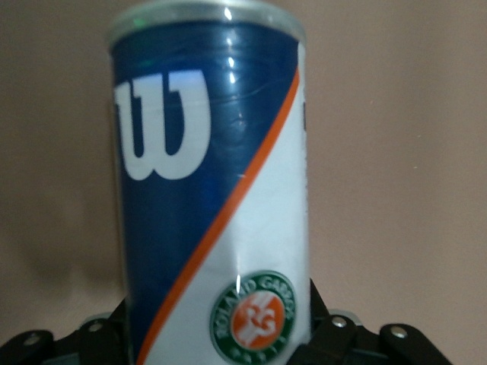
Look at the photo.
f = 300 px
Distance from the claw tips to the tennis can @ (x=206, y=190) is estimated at 3.7 inches.
